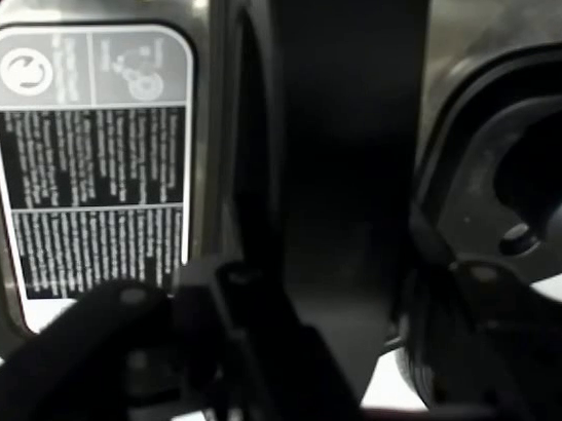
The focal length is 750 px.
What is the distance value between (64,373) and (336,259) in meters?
0.062

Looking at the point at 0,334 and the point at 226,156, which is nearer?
the point at 226,156

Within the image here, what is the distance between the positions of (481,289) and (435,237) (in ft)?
0.074

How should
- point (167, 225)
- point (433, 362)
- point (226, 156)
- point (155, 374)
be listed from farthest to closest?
point (167, 225), point (226, 156), point (433, 362), point (155, 374)

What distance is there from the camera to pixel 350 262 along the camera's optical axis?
5.77 inches

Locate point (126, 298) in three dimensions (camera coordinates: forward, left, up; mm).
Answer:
(117, 24, -14)

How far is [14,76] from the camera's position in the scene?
0.514ft

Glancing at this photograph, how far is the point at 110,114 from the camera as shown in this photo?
0.166 m

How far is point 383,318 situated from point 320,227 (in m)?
0.026

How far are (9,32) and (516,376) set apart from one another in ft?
0.377

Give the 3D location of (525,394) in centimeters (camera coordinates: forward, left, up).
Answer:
(9.6, -2.9, -2.2)

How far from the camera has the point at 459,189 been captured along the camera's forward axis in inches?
7.37

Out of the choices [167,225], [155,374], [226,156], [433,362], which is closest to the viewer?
[155,374]

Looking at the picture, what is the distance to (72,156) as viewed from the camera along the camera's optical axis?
17.1cm

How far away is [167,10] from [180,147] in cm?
3.4

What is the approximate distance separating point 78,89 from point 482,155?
0.311 ft

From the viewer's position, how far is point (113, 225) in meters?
0.184

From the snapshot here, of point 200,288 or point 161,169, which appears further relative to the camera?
point 161,169

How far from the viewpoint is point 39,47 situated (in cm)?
15.4

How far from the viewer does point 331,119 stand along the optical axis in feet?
0.437

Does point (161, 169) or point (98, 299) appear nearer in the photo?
point (98, 299)

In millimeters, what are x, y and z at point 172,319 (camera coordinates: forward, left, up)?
(122, 18, -18)

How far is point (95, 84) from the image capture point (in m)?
0.162
